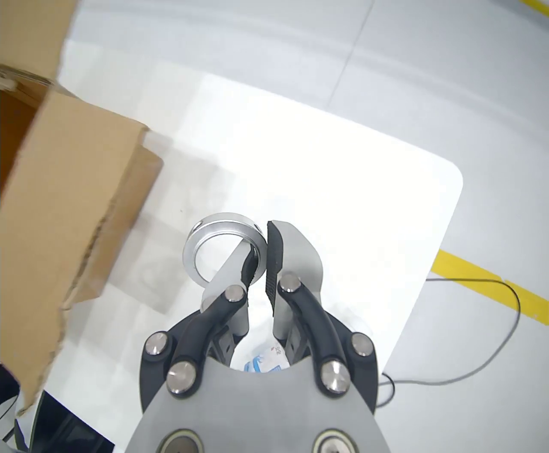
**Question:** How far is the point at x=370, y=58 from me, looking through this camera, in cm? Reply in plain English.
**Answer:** Seen from the camera, the point at x=370, y=58 lies at a depth of 88.4 centimeters.

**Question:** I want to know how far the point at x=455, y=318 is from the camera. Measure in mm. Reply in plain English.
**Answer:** The point at x=455, y=318 sits 708 millimeters from the camera.

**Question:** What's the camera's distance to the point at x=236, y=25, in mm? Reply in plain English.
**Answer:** The camera is separated from the point at x=236, y=25 by 953 millimeters.

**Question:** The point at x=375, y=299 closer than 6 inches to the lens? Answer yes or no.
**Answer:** No

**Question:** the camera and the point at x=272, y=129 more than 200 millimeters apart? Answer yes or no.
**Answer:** Yes

